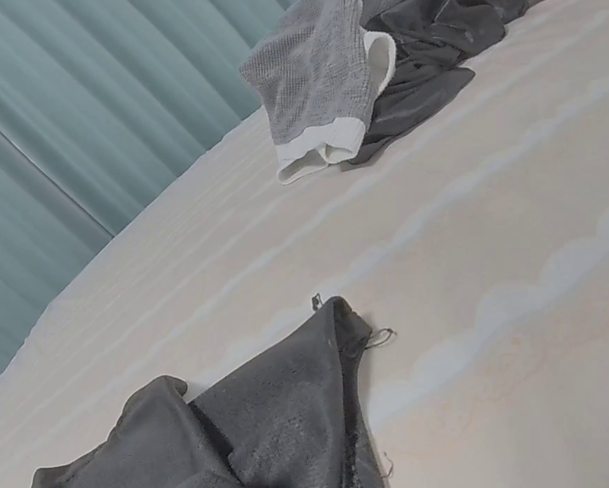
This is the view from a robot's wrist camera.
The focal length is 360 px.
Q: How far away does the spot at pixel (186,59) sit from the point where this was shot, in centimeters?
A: 139.0 cm
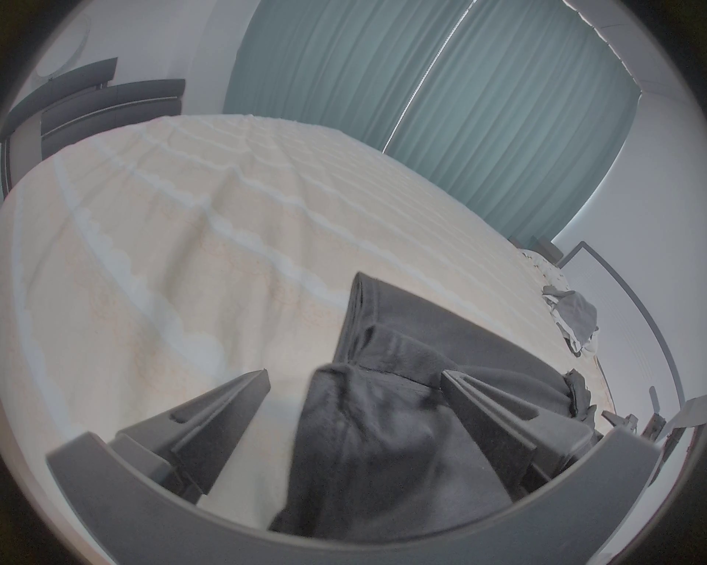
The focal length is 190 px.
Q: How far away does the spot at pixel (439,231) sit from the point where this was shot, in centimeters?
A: 34.7 cm
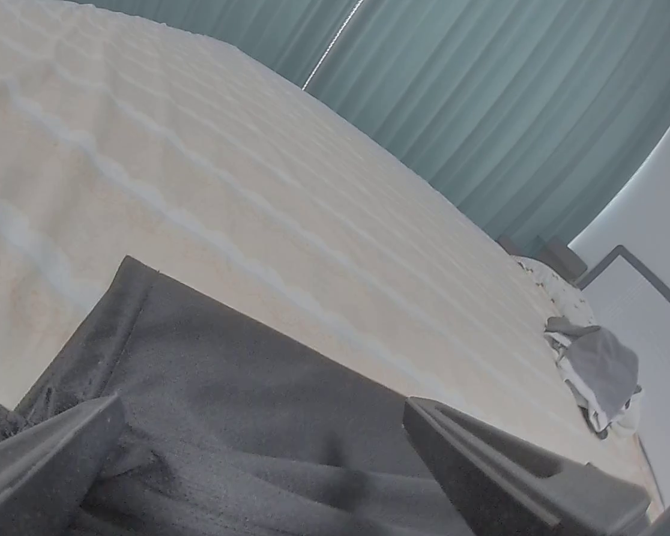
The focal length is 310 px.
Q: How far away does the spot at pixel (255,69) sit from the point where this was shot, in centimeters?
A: 79.0 cm
